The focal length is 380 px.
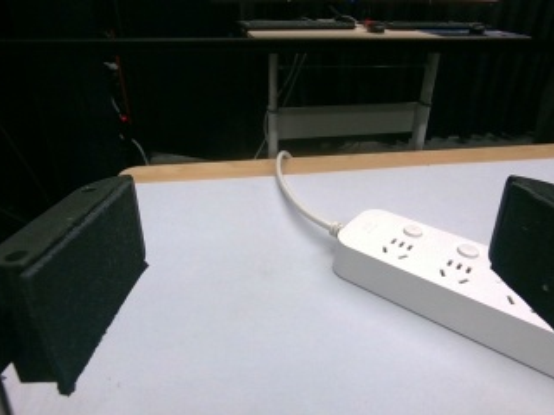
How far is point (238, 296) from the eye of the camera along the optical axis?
26.9 centimetres

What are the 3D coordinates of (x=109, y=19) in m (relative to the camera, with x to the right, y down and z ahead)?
(-0.820, -0.924, 1.850)

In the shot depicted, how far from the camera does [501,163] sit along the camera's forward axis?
50.0 centimetres

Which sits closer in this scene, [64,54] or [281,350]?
[281,350]

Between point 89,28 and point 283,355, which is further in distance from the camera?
point 89,28

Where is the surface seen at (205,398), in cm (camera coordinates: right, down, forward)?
(-3.8, 10.1, 19.8)

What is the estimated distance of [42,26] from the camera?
45.00 inches

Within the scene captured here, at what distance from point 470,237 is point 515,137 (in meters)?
2.844

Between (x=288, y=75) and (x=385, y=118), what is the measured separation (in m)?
0.640

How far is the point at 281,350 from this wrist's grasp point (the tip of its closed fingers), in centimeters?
14.2

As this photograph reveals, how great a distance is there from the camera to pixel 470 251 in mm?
271

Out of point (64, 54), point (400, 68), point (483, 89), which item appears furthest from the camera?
point (483, 89)

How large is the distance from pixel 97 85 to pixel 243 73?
0.774 meters

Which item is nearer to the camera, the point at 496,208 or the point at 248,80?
the point at 496,208

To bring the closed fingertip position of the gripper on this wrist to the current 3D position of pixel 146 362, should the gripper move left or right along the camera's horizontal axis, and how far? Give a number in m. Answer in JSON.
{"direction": "left", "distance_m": 0.089}

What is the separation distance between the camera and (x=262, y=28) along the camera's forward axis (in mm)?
1411

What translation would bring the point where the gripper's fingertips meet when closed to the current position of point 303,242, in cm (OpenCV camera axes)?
(1.0, 2.5, 21.7)

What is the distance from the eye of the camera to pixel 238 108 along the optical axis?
77.81 inches

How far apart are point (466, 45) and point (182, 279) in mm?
1221

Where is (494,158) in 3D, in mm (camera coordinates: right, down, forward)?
(317, -72, 534)

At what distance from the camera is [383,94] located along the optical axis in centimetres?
227.3

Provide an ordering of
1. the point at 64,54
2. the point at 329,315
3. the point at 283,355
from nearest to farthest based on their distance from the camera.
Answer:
the point at 283,355 < the point at 329,315 < the point at 64,54

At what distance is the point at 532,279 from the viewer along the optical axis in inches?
3.30

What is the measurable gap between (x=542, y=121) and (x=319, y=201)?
1.444 meters

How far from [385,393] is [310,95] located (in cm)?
222.0

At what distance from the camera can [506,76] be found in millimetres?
2501

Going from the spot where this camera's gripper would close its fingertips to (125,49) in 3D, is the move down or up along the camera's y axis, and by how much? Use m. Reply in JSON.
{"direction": "up", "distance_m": 0.425}
